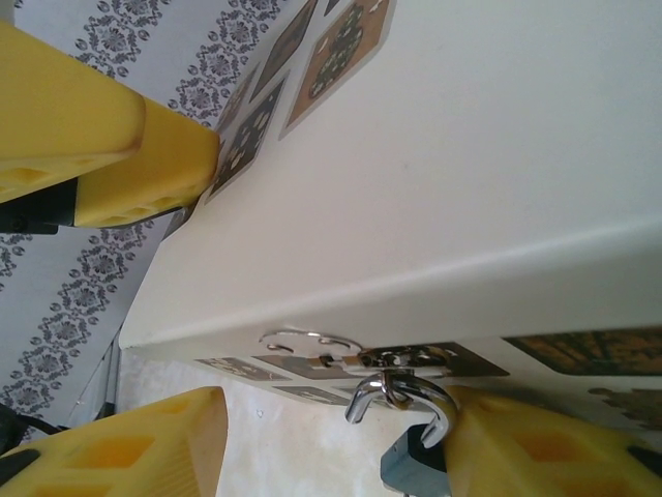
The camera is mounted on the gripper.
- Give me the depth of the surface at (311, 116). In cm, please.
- 8.9 centimetres.
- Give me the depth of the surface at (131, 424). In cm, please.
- 7.3 centimetres.
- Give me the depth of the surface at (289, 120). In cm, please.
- 10.1 centimetres.
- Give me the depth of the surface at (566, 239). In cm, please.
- 2.9 centimetres.
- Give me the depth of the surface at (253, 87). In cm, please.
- 16.4 centimetres.
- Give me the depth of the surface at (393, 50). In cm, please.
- 6.7 centimetres.
